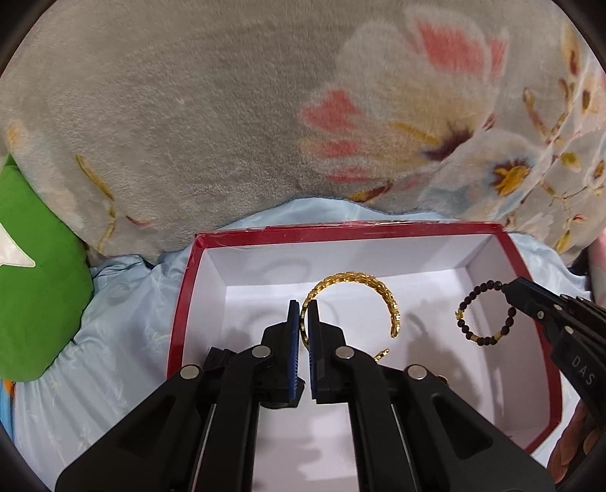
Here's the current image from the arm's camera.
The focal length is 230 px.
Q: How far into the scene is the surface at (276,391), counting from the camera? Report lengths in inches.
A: About 2.4 in from the camera.
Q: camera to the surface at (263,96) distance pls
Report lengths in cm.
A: Roughly 14.0 cm.
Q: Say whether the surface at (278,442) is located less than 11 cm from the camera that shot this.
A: No.
